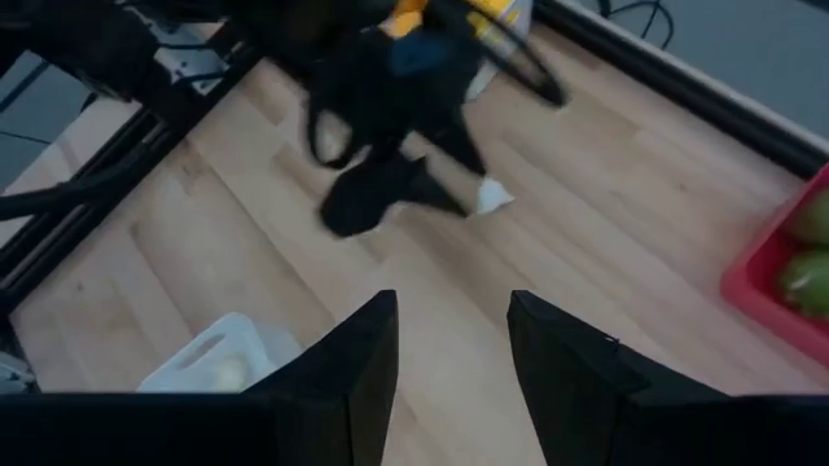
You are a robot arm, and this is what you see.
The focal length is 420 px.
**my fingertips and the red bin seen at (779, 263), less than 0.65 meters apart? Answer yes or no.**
Yes.

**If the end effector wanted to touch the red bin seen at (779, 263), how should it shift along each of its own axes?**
0.273 meters to the right / 0.080 meters down / 0.205 meters forward.

